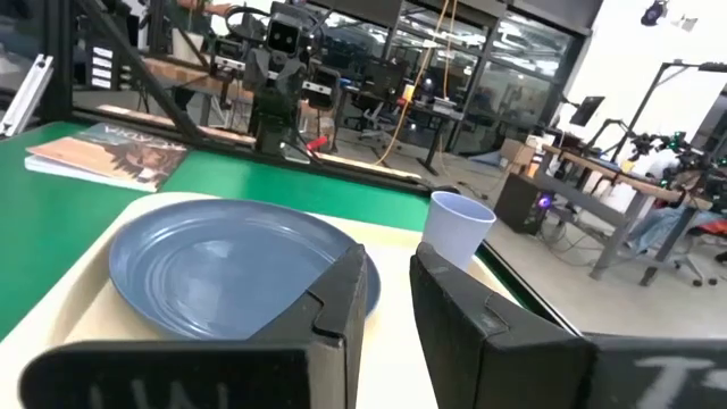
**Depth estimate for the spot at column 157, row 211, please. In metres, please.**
~0.386 m

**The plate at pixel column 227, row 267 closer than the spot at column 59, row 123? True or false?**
true

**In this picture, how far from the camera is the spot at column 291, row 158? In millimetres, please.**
~756 mm

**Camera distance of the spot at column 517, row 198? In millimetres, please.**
~3524 mm

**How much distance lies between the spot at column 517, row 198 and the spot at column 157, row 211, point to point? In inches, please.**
~140.5 in

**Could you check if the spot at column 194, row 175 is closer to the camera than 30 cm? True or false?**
false

